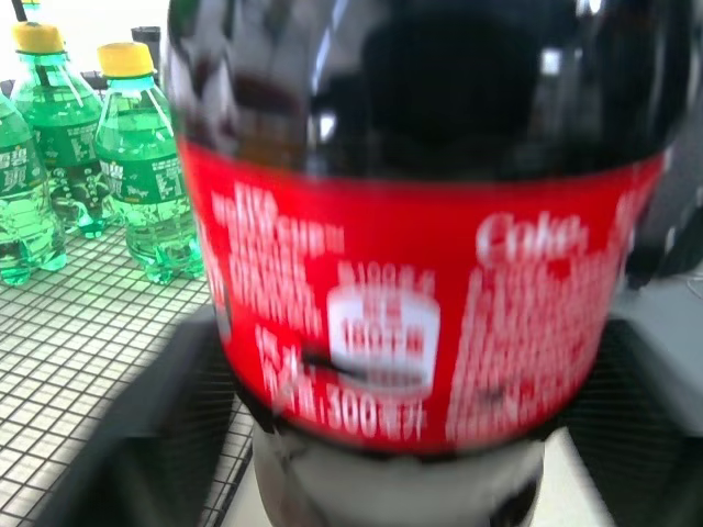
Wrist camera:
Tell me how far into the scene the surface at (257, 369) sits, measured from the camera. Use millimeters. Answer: Along the camera's viewing axis, the surface at (257, 369) is 63 mm out.
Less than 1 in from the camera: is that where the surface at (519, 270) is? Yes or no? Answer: no
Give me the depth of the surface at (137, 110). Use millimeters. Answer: The estimated depth of the surface at (137, 110) from the camera is 255 mm.
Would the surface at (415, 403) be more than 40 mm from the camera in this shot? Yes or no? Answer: yes
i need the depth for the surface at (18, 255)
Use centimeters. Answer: The z-distance from the camera to the surface at (18, 255) is 30.3 cm.
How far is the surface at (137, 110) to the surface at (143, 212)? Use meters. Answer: The estimated distance from the surface at (143, 212) to the surface at (137, 110) is 0.064 m.
